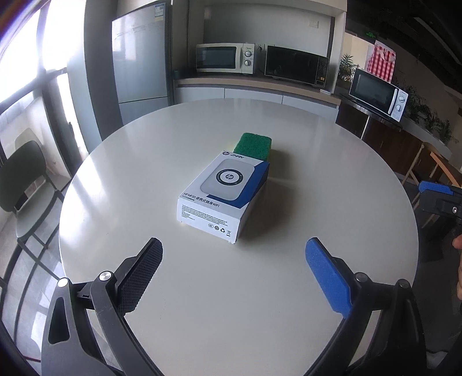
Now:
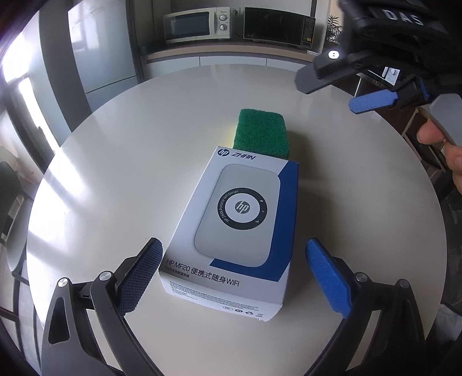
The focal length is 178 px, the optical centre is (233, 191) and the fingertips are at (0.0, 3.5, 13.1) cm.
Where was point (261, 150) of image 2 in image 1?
[249, 155]
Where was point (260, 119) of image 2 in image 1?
[255, 139]
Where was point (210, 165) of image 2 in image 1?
[217, 158]
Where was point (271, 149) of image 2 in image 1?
[255, 155]
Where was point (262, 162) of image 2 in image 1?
[247, 160]
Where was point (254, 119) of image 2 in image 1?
[251, 139]
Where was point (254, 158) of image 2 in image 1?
[243, 158]
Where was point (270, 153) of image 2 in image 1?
[254, 157]
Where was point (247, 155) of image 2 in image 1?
[239, 156]
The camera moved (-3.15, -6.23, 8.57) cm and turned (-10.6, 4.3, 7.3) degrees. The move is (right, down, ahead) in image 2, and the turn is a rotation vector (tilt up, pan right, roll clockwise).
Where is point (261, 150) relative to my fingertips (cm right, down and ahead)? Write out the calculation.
Match in image 1: (249, 155)
Lens distortion: small
Without the rotation = (249, 155) rotated by (10.6, -4.3, -7.3) degrees = (229, 118)
Disparity in x = 229 - 261 = -32 px
Pixels from centre = 229 - 233 = -4 px
Depth = (focal length * move right - pixels from centre * move ahead) / disparity = (178 * (-3.15) - (-4) * 8.57) / (-32) = (-560.7 - (-34.28)) / (-32) = -526.42 / (-32) = 16.5 cm
Right of the camera = (x - centre x) * depth / focal length = (261 - 233) * 16.5 / 178 = 2.6 cm
Down from the camera = (y - centre y) * depth / focal length = (150 - 191) * 16.5 / 178 = -3.8 cm
From the fingertips = (right, down, depth) - fingertips = (2.6, -3.8, 16.5) - (0.0, 3.5, 13.1) = (2.6, -7.3, 3.4) cm
Between the fingers? no
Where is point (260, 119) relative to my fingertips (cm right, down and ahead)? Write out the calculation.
Match in image 1: (255, 139)
Lens distortion: small
Without the rotation = (255, 139) rotated by (10.6, -4.3, -7.3) degrees = (233, 99)
Disparity in x = 233 - 260 = -27 px
Pixels from centre = 233 - 233 = 0 px
Depth = (focal length * move right - pixels from centre * move ahead) / disparity = (178 * (-3.15) - 0 * 8.57) / (-27) = (-560.7 - 0) / (-27) = -560.7 / (-27) = 20.8 cm
Right of the camera: about 3.4 cm
Down from the camera: about -9.0 cm
From the fingertips = (right, down, depth) - fingertips = (3.4, -9.0, 20.8) - (0.0, 3.5, 13.1) = (3.4, -12.5, 7.7) cm
Between the fingers? no
